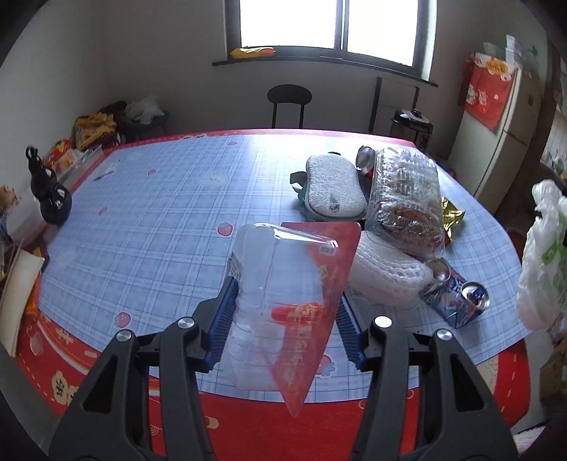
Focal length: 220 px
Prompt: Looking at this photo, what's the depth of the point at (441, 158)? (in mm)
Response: 1476 millimetres.

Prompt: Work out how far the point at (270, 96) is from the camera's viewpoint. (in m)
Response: 1.049 metres.

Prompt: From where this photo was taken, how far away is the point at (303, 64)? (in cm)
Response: 103.2 centimetres.

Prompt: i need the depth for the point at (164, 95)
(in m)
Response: 1.036 metres.

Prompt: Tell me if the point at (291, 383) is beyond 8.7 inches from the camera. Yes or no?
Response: No.

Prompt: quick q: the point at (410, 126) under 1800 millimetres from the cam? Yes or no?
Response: Yes.

